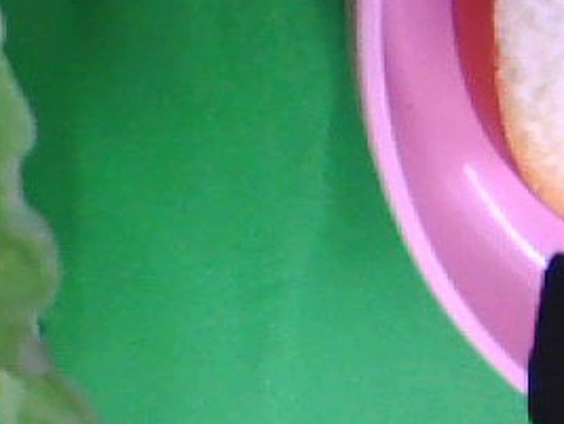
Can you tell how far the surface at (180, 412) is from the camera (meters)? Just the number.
0.224

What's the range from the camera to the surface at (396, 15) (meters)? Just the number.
0.170

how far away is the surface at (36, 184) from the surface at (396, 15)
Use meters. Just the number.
0.072

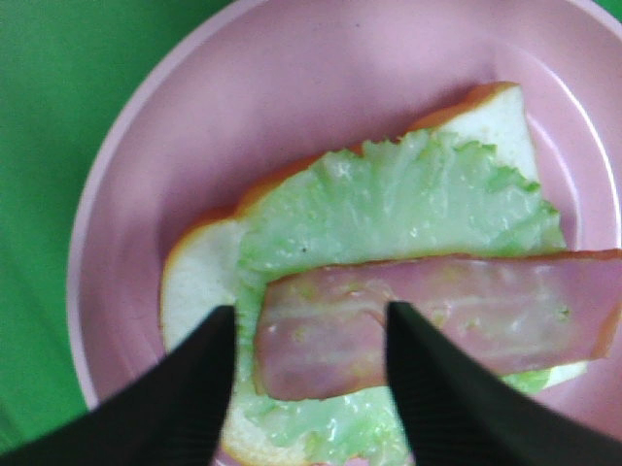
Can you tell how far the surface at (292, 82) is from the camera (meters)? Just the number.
0.152

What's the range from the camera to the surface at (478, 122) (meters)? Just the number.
0.148

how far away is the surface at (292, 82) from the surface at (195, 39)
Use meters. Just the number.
0.036

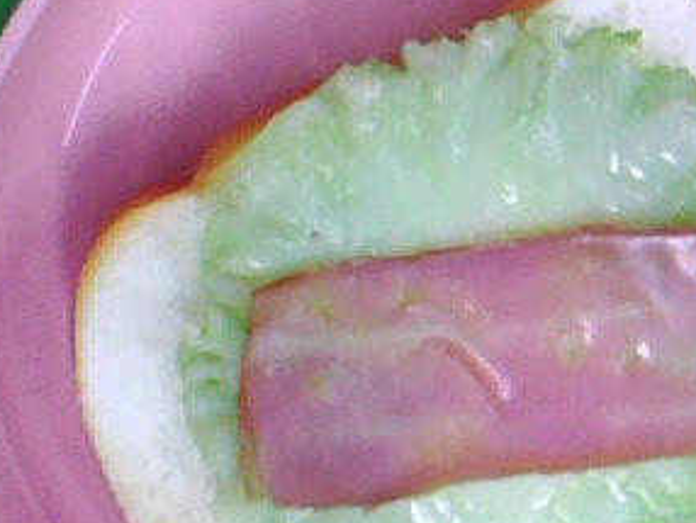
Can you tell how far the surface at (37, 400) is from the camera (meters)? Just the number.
0.215

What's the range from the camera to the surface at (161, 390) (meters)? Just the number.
0.212

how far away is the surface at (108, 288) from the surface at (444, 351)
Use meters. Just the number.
0.059

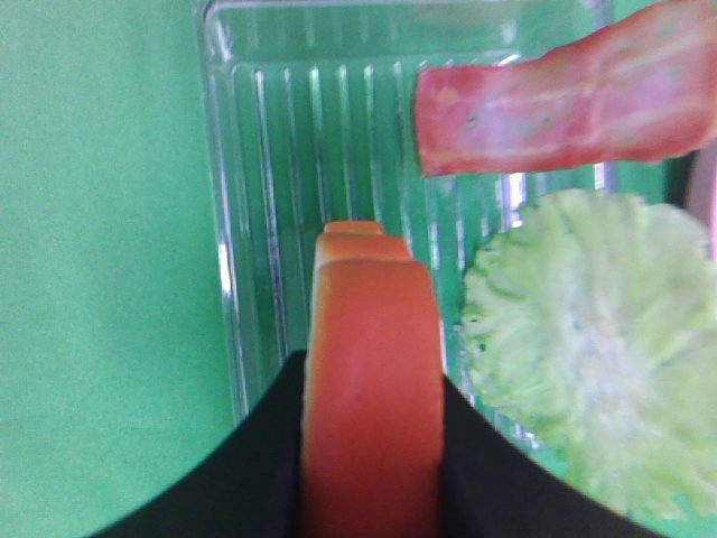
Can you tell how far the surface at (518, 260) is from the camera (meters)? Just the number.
0.224

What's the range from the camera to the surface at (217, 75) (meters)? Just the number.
0.211

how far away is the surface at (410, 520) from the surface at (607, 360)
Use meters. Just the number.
0.146

